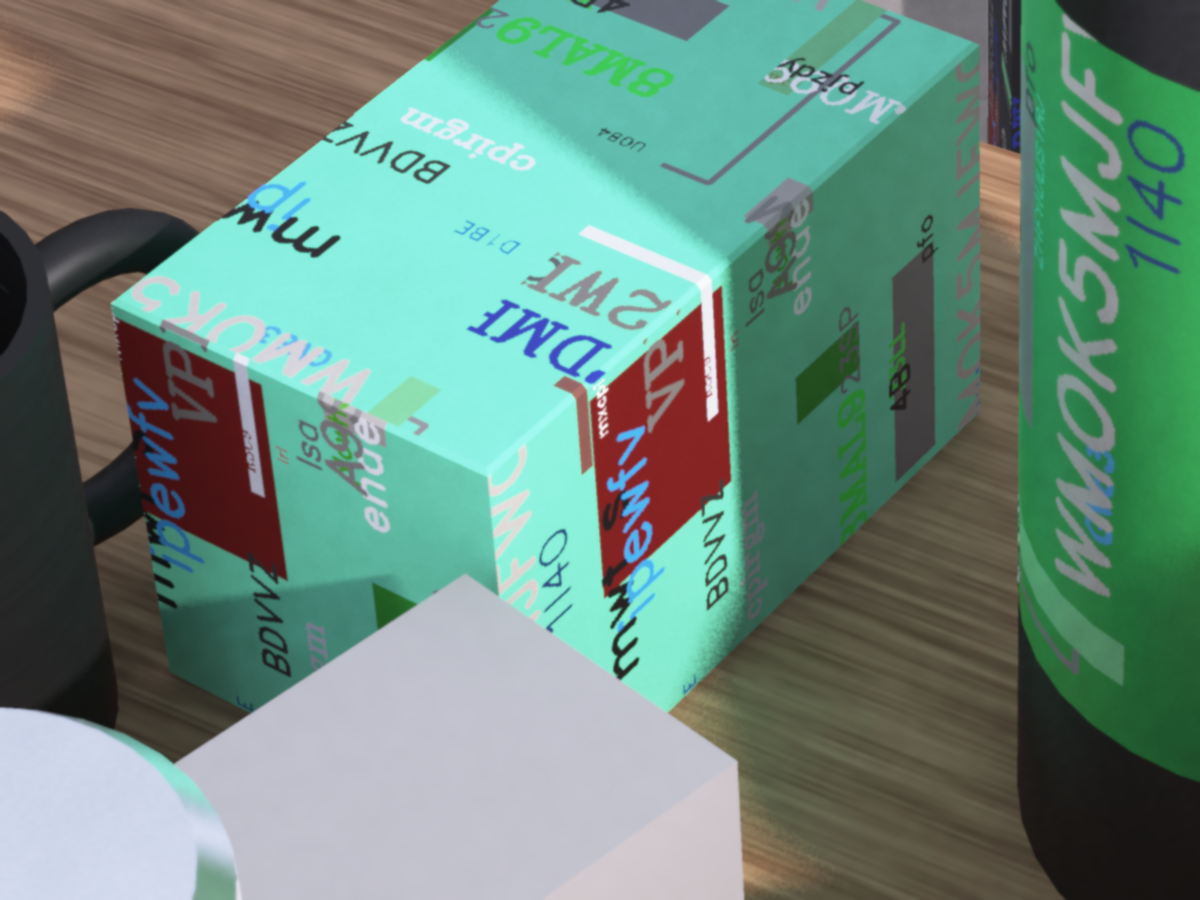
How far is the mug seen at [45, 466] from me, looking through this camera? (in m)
0.648
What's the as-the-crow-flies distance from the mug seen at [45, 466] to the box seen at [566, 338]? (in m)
0.078
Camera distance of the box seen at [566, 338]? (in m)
0.641
